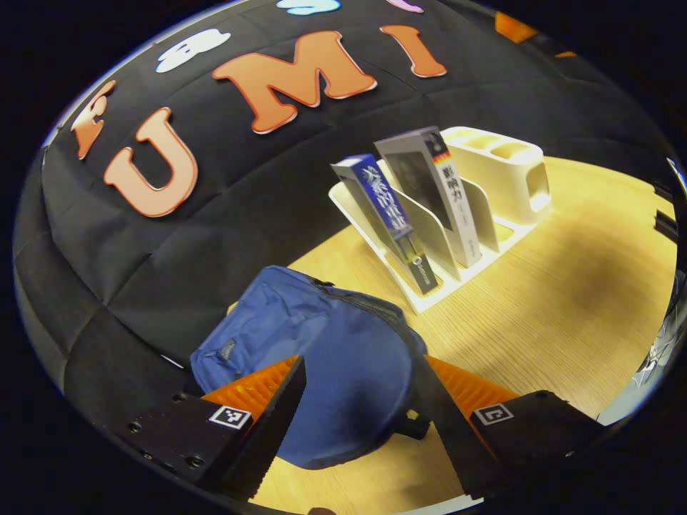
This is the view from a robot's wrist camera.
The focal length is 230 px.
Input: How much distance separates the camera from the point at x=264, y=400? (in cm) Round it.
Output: Roughly 9 cm from the viewpoint.
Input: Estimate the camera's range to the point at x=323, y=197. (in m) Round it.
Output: Its depth is about 0.65 m.
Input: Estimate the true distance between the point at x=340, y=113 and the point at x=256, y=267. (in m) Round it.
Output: ~0.58 m
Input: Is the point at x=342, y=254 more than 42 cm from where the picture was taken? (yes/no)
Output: yes
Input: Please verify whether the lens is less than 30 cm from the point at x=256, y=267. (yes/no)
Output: no
